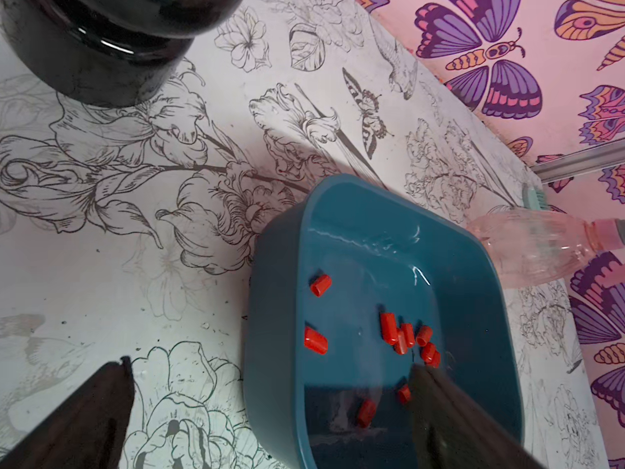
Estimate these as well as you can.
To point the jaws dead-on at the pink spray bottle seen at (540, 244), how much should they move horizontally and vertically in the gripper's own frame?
right by 11.7 inches; down by 5.0 inches
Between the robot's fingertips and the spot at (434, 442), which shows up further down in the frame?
the spot at (434, 442)
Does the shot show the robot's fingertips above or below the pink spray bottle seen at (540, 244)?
below
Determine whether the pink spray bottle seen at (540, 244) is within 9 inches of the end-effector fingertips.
no
